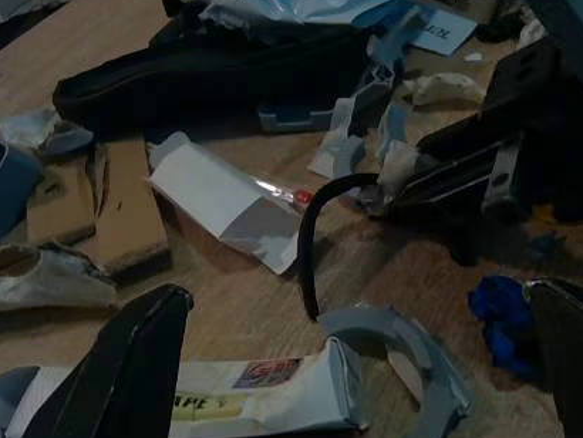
the spot at <313, 423> depth (from camera) (cm) = 19.3
viewer distance to the spot at <408, 433> (cm) = 20.0
distance from camera to the spot at <421, 125> (cm) = 33.2
depth of the spot at <3, 148> (cm) = 37.4
line length the spot at <313, 423> to the spot at <3, 148> (cm) = 28.5
the spot at <347, 187> vs the spot at <219, 398> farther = spot at <347, 187>
